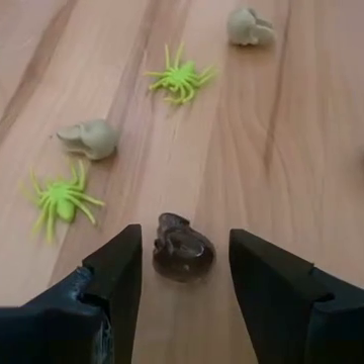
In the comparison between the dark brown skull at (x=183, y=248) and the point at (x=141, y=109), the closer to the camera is the dark brown skull at (x=183, y=248).
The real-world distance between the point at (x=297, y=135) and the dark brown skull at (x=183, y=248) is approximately 7.3 cm.
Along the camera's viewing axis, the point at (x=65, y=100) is 14.6 cm out.
